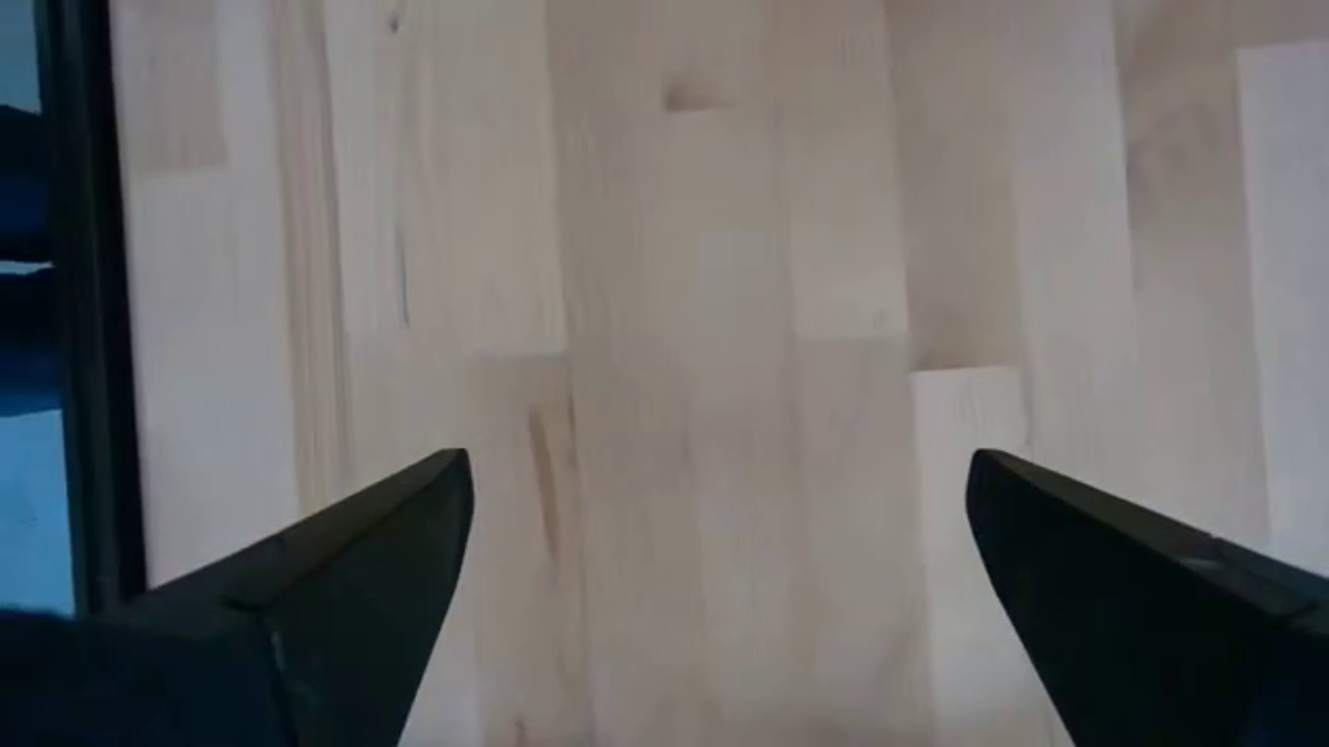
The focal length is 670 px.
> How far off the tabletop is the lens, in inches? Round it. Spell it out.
eleven inches
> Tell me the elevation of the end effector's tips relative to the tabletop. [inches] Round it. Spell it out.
seven inches
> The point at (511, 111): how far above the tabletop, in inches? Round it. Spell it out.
zero inches
